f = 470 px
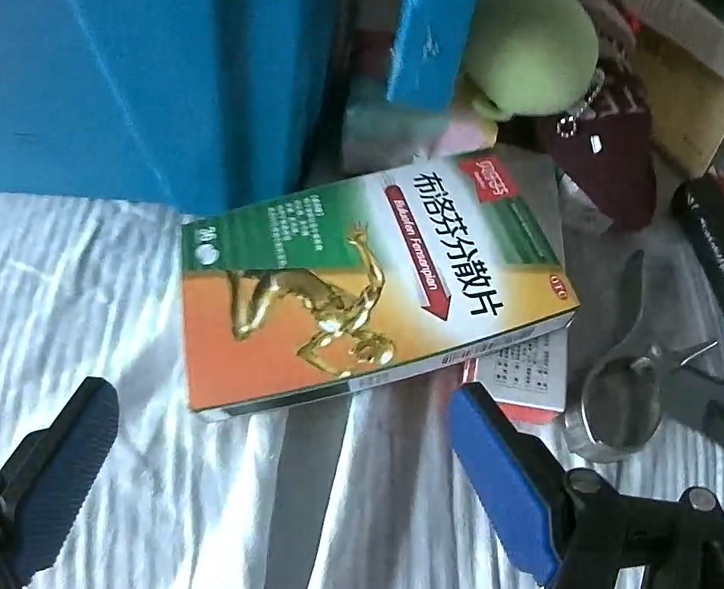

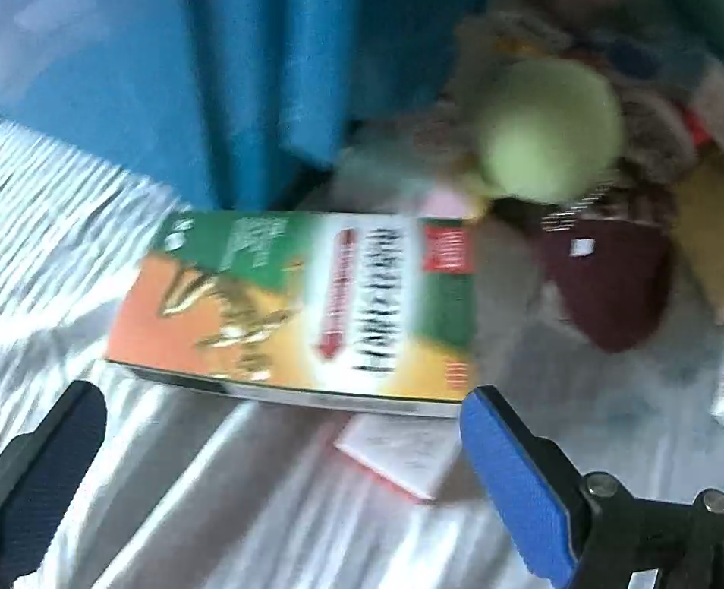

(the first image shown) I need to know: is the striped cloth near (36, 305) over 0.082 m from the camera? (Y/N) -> Y.
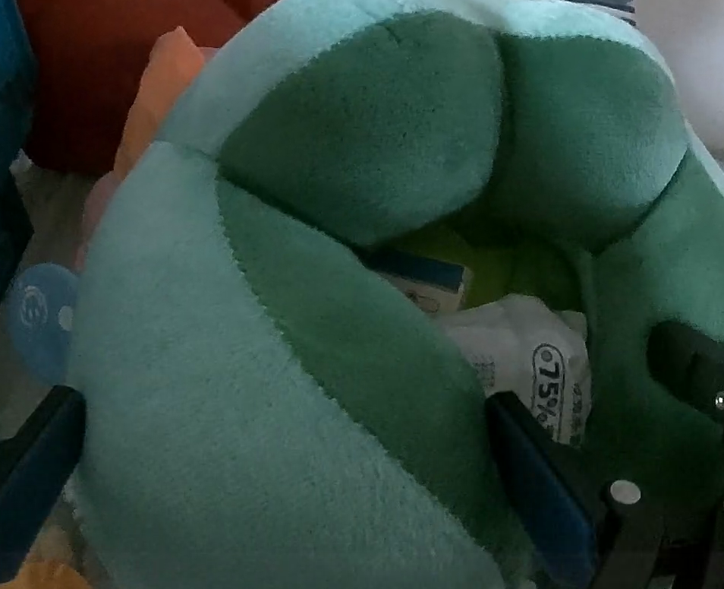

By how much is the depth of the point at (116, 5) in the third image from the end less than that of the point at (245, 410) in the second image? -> 0.085 m.
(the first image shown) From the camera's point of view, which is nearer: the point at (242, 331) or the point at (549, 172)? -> The point at (242, 331).
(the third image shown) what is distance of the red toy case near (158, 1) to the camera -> 0.230 m.
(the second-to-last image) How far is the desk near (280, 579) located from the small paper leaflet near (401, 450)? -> 0.070 m.
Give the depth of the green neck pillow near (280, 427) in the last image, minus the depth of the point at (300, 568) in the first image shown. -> -0.065 m.
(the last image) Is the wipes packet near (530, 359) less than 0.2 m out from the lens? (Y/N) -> Y.
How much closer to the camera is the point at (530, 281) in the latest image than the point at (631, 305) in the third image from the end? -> 0.059 m.
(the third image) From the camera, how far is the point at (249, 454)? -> 0.078 m.
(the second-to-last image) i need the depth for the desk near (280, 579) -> 0.156 m.
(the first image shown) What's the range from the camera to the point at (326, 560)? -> 0.147 m.
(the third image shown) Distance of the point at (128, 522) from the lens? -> 0.081 m.
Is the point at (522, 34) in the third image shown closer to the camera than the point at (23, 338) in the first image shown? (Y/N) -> Y.
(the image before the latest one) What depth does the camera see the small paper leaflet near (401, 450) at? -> 0.166 m.
